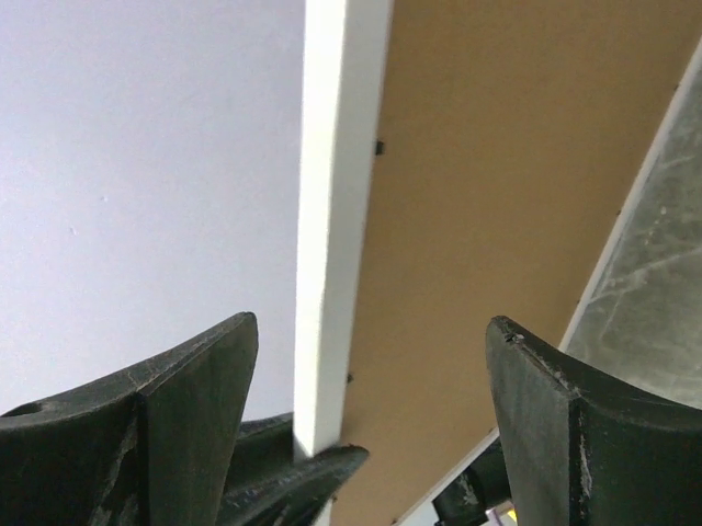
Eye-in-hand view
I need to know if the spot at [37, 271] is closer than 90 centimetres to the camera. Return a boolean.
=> true
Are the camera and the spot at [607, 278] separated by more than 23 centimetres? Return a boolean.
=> true
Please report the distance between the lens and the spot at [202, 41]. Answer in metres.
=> 0.582 metres.
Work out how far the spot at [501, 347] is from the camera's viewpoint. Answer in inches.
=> About 4.8 inches from the camera.
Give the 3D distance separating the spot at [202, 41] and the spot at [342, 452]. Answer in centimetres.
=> Roughly 53.5 centimetres in a straight line.
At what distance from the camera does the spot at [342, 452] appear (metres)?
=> Around 0.219 metres.
